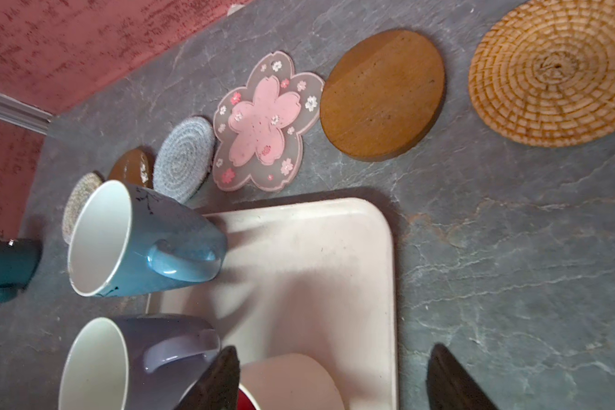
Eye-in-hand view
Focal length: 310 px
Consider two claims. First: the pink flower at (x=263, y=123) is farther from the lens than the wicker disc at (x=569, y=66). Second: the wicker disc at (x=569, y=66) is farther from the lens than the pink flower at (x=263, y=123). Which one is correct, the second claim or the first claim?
the first claim
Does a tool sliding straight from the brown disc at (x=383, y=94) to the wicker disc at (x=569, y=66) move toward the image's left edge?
no
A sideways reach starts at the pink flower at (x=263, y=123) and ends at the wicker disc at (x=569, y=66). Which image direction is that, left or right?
right
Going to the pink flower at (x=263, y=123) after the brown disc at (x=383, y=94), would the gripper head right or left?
left
